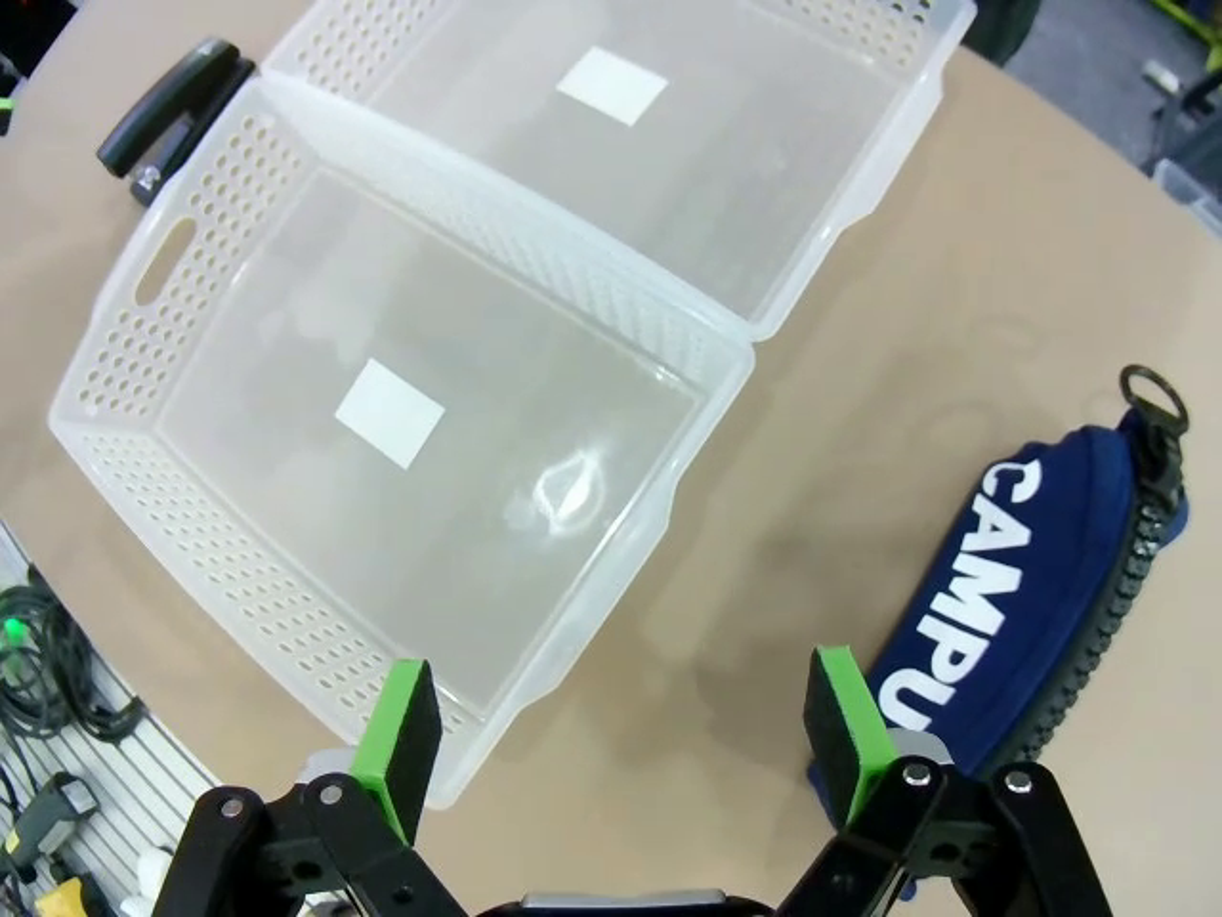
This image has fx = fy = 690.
In the real world, how wide is the white label at pixel (392, 415)?

Approximately 1.4 inches.

How far back from the lens is the white label at pixel (392, 415)?

It's 13.0 inches away.

